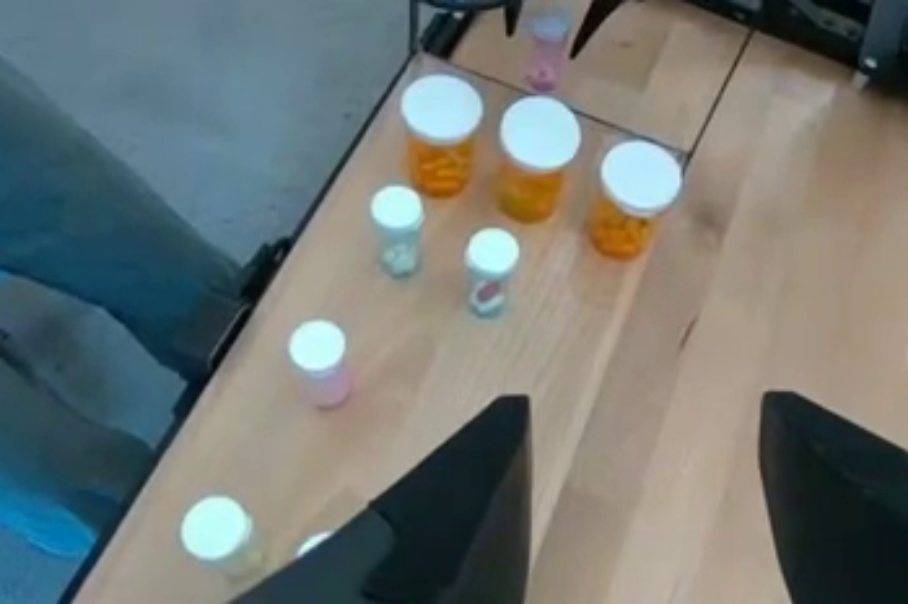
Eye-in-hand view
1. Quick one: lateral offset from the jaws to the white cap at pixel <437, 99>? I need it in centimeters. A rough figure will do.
left 9 cm
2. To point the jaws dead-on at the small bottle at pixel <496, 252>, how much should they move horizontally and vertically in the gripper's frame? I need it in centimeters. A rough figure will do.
left 5 cm, down 8 cm
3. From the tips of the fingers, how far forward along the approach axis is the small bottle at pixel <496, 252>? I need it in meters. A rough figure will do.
~0.33 m
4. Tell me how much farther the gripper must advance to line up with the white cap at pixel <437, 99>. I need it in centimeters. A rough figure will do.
~39 cm
